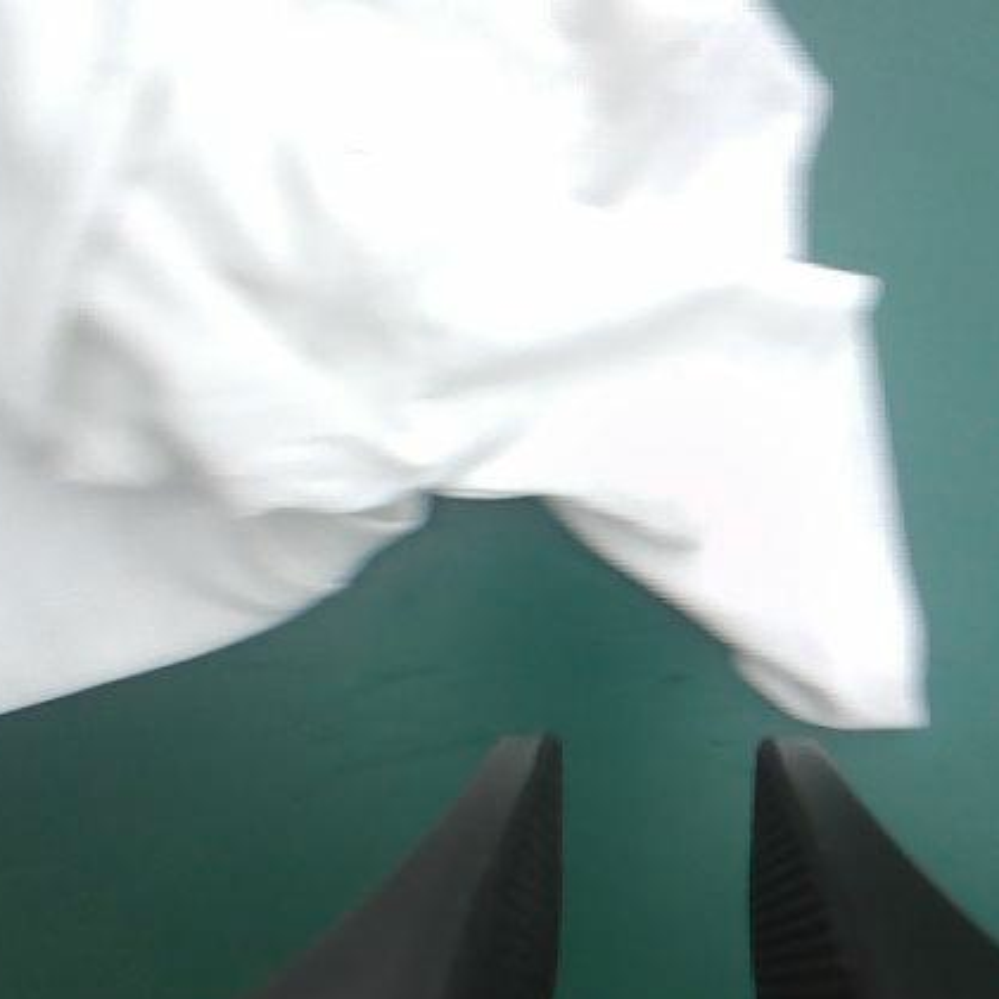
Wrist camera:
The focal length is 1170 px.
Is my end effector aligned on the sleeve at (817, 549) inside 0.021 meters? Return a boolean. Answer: False
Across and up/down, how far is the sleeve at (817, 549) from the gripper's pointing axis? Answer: Right by 0.037 meters; down by 0.028 meters
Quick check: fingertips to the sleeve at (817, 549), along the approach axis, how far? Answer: About 0.142 meters
